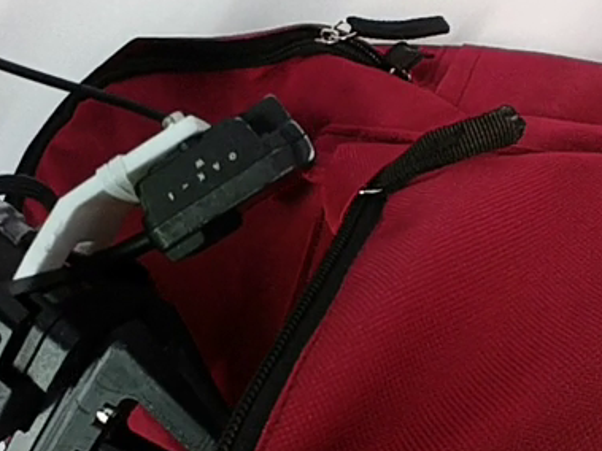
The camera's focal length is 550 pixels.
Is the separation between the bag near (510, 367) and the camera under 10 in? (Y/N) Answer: Y
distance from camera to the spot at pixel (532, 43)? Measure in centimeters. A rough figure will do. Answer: 28
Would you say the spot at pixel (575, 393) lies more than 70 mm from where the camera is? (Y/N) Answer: Y
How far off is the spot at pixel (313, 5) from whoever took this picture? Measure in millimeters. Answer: 330
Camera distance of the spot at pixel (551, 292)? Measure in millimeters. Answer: 151
